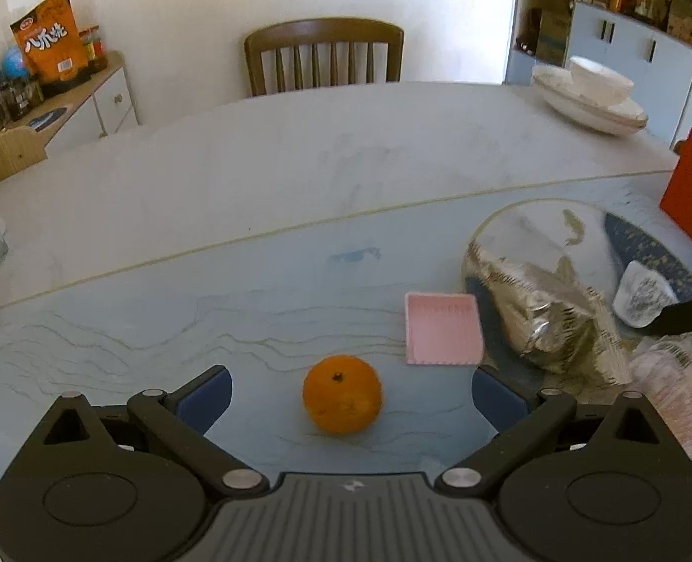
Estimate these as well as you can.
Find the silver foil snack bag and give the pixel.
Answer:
(548,320)
